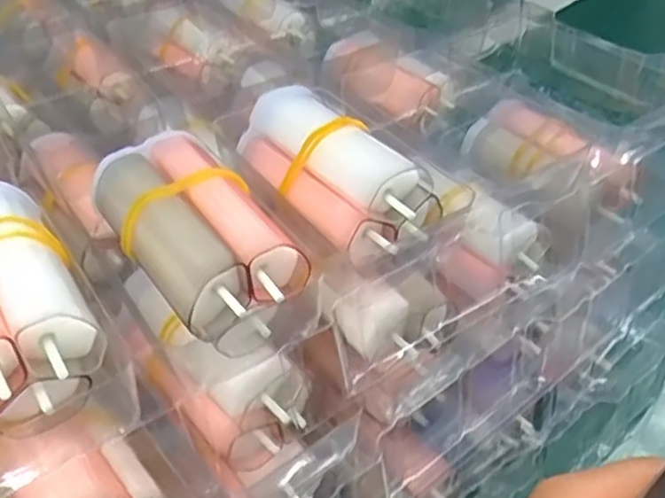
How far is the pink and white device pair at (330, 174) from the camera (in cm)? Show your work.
Edge pixels: (271, 90), (419, 222)
Actual span ≈ 6.0 cm
Apparent span = √((419 - 271)² + (222 - 90)²) = 198 px
Focal length ≈ 680 px
Depth = focal length × actual span / apparent span = 680 × 6.0 / 198 = 20.6 cm
